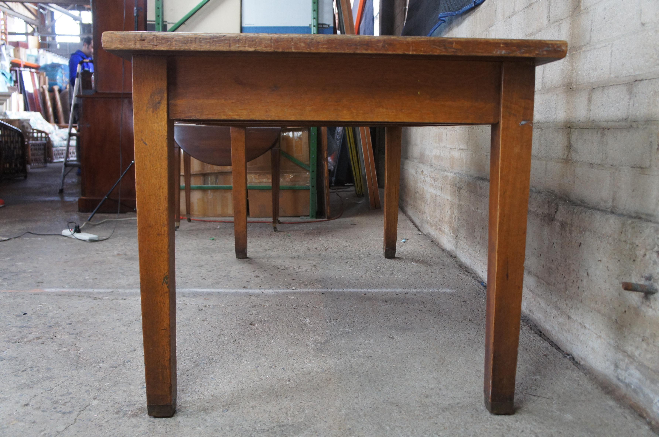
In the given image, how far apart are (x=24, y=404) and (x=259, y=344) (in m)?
0.58

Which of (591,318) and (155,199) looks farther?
(591,318)

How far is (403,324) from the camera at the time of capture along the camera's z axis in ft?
5.27

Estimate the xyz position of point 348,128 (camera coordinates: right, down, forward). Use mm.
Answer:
(181, -865, 4863)

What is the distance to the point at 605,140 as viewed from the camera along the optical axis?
1.25 metres

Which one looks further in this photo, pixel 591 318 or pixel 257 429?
pixel 591 318

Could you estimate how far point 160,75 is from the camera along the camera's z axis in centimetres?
98

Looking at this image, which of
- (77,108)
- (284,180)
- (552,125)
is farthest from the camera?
(77,108)

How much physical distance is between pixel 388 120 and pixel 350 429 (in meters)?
0.63

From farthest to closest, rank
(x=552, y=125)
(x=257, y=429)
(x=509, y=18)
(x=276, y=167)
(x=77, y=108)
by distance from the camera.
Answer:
(x=77, y=108) → (x=276, y=167) → (x=509, y=18) → (x=552, y=125) → (x=257, y=429)

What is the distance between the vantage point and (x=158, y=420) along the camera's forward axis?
3.44ft

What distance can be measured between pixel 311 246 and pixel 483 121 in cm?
179

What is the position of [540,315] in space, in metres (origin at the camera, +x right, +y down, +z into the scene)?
(0.64, 0.30, 1.54)

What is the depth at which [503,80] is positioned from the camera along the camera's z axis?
1006 mm

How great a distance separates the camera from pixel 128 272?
86.9 inches

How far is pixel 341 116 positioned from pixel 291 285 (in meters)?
1.12

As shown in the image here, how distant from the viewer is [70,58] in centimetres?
754

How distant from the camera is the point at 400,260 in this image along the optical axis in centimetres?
242

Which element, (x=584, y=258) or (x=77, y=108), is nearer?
(x=584, y=258)

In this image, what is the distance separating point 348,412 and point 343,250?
1575 mm

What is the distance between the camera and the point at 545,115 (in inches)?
62.3

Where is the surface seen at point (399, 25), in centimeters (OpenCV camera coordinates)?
(62, -171, 448)

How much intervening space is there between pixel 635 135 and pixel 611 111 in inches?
4.4
